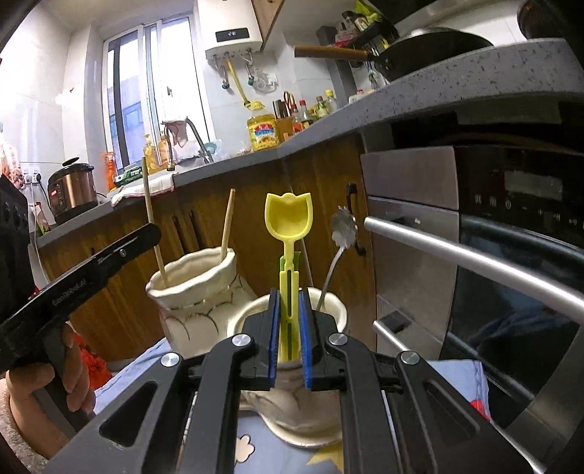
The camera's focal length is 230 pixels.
| proximity winner the point at (451,222) vs the point at (159,134) | The point at (451,222). |
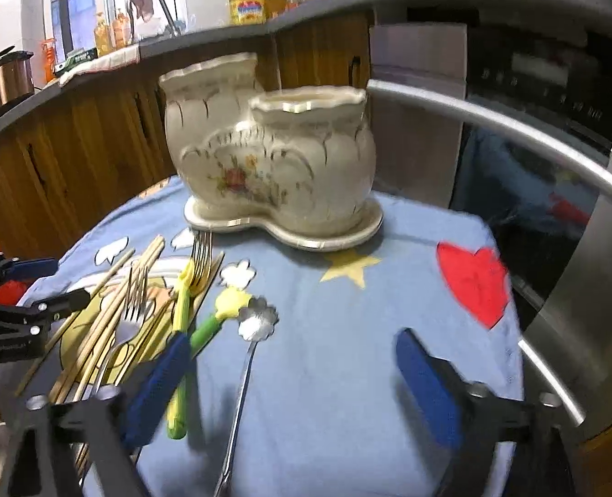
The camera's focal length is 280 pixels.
| proximity winner the point at (499,165) vs the point at (294,217) | The point at (294,217). |
